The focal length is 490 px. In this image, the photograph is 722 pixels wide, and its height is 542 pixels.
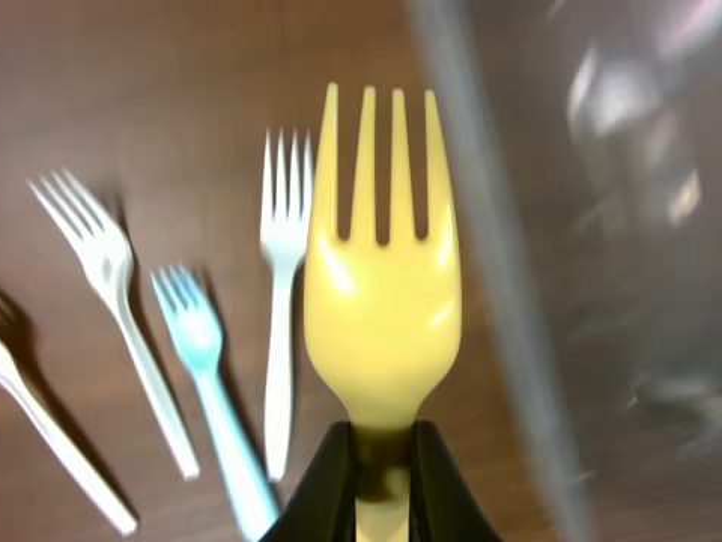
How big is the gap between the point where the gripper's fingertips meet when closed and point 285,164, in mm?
174

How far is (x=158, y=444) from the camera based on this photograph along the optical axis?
0.877 ft

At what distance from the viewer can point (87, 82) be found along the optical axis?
9.47 inches

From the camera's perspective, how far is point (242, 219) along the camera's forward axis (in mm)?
247

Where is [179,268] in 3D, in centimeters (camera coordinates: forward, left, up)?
(25.1, 9.1, 0.1)

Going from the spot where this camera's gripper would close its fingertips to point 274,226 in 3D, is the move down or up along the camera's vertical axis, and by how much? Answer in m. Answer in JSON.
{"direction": "up", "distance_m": 0.056}

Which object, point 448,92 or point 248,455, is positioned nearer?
point 448,92

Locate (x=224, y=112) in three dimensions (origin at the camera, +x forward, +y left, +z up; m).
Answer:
(0.239, 0.066, 0.077)

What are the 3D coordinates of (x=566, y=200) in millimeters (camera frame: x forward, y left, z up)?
(237, -102, 35)

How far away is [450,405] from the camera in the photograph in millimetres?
256

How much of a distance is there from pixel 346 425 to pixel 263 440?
0.626 ft

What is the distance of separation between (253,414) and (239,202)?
0.11 meters

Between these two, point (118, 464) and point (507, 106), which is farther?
point (118, 464)

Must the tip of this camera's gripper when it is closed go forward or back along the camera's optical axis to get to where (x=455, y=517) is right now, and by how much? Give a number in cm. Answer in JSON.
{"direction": "back", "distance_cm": 3.7}

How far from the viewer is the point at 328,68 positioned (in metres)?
0.23

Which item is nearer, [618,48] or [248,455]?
[618,48]

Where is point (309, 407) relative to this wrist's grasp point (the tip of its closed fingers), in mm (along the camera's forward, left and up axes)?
(165, 31, -38)

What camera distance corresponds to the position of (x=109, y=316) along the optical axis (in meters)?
0.26

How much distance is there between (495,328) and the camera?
0.817ft

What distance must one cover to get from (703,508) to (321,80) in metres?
0.31

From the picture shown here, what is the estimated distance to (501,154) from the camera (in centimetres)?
23.6

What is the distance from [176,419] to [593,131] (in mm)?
258

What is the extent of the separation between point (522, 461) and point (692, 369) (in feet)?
0.34

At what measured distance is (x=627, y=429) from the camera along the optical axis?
0.833 ft

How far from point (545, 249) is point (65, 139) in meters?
0.24
